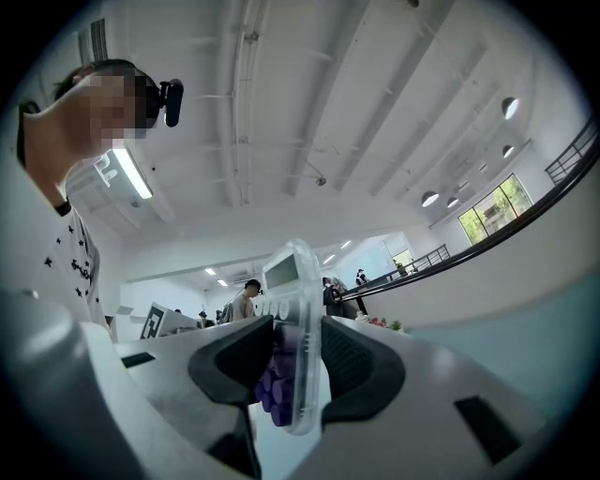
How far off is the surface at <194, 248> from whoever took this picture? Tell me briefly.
Seen from the camera, the surface at <194, 248> lies at a depth of 2.22 meters.
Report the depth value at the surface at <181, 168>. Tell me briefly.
The range from the camera to the surface at <181, 168> is 1.74 meters.
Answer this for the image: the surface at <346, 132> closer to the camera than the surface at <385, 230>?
Yes.
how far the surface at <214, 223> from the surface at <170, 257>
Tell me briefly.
The real-world distance between the surface at <214, 223> and the surface at <170, 257> is approximately 1.06 meters.
